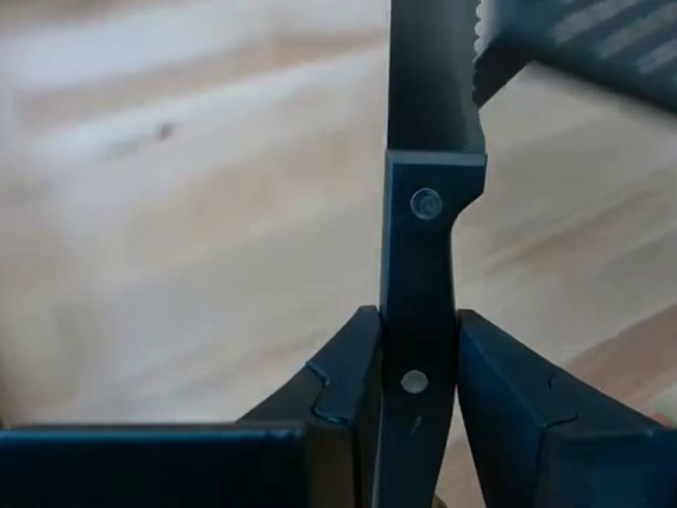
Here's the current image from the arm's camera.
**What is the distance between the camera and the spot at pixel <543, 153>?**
28.5 centimeters

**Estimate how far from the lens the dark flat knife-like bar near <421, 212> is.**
8.8 centimeters

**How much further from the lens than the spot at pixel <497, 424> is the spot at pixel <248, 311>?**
17.3 centimeters

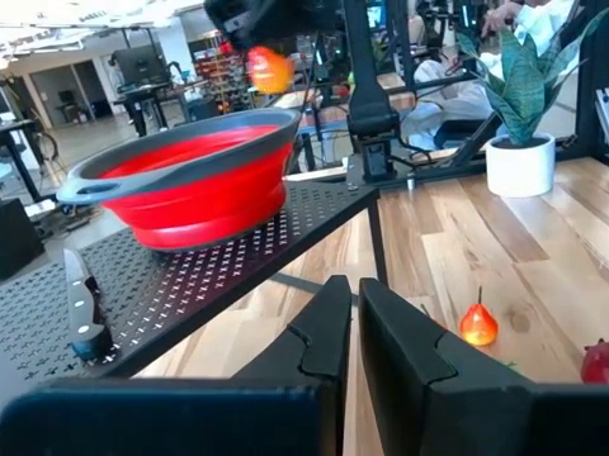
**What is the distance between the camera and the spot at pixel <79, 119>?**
428.9 centimeters

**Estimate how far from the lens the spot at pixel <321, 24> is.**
34.5 centimeters

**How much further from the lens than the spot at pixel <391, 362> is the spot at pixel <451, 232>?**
48.6 centimeters

